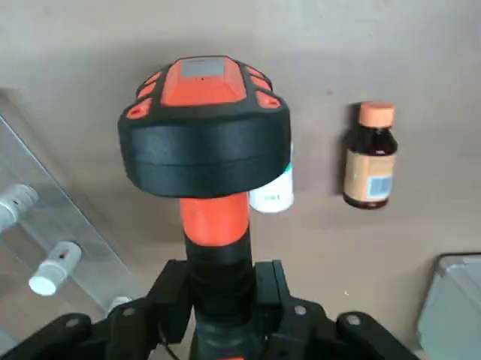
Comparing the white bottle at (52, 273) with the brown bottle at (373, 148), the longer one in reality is the brown bottle.
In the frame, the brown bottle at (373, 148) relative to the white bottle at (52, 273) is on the right.
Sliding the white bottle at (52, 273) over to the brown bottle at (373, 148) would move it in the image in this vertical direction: up.
